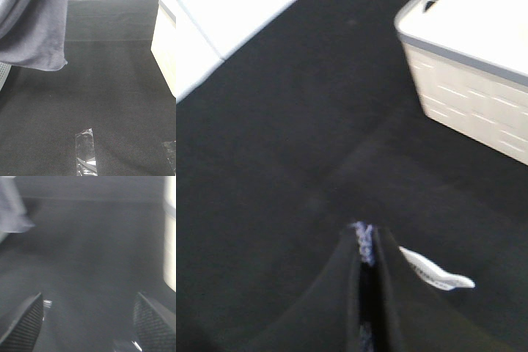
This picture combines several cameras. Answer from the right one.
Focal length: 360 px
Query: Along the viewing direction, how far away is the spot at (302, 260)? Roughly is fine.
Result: Approx. 61 centimeters.
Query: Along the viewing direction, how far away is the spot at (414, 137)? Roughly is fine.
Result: Approx. 67 centimeters.
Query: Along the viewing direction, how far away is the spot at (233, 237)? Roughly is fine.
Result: Approx. 68 centimeters.
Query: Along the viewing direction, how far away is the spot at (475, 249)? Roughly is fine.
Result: Approx. 53 centimeters.
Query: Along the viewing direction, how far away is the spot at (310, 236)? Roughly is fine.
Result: Approx. 63 centimeters.
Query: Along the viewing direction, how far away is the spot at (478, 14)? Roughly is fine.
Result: Approx. 67 centimeters.
